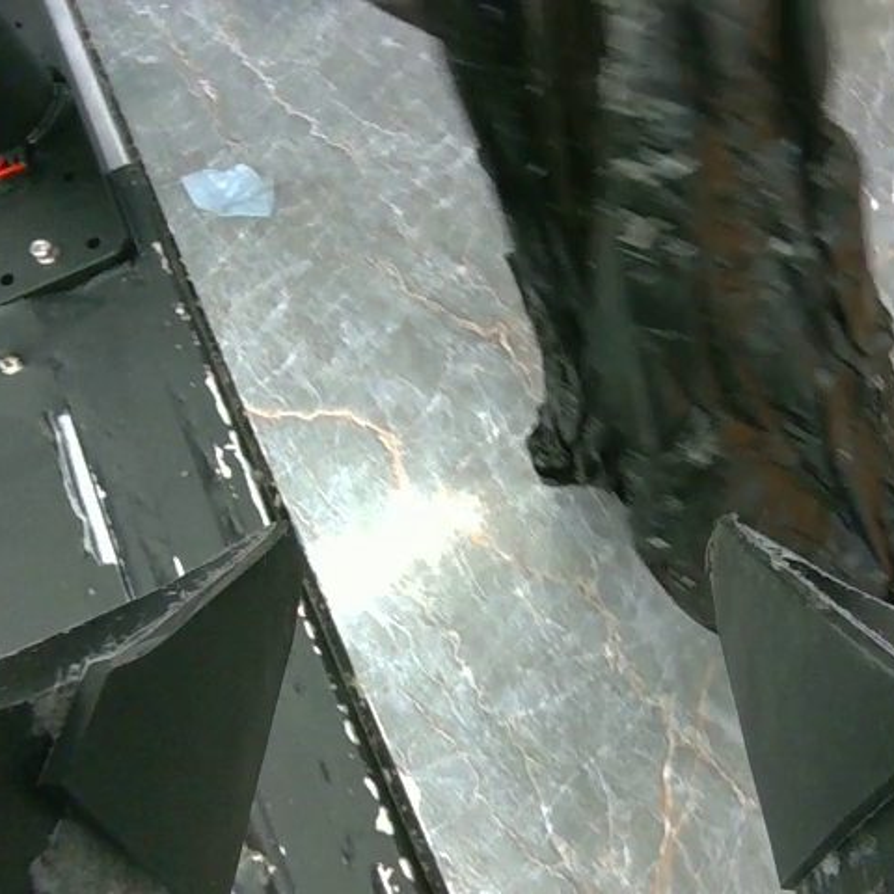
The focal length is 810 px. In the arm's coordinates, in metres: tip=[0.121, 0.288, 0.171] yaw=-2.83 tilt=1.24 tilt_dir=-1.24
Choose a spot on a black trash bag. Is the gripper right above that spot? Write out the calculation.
Black trash bag: at (671, 166)
Where the gripper would land: (525, 642)
Error right in the picture ≈ 0.033 m
Error up in the picture ≈ 0.067 m
Picture right, in the arm's axes = (cos(yaw), sin(yaw)) = (cos(-2.83), sin(-2.83)) = (-0.952, -0.307)
Picture up, in the arm's axes = (-sin(yaw), cos(yaw)) = (0.307, -0.952)
Move = error right × picture right + error up × picture up = 0.033 × (-0.952, -0.307) + 0.067 × (0.307, -0.952) = (-0.011, -0.074) m
Target = tip + move = (0.121, 0.288) + (-0.011, -0.074) = (0.110, 0.214) m
Length of the move = √((-0.011)² + (-0.074)²) = 0.075 m
Lined up (within 0.02 m)? 0.075 ≥ 0.02, so no
